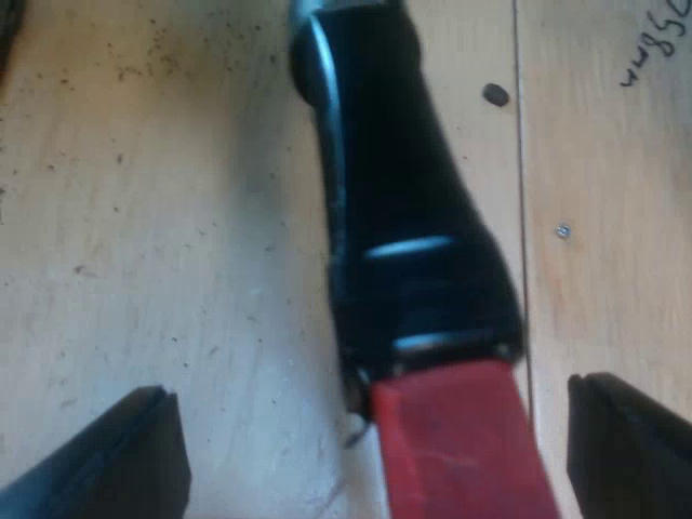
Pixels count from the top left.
Comparing how far the spot at pixel (129, 346) and the handle seen at (411, 216) are from the camera, the farther is the spot at pixel (129, 346).
Depth comparison of the spot at pixel (470, 264) and the spot at pixel (16, 471): the farther is the spot at pixel (16, 471).
Comparing the spot at pixel (378, 262) and the spot at pixel (463, 141), the smaller distance from the camera belongs to the spot at pixel (378, 262).
From the viewpoint of this photo, the spot at pixel (633, 234) is 280 millimetres away.
The spot at pixel (247, 276) sits 272 millimetres from the camera.
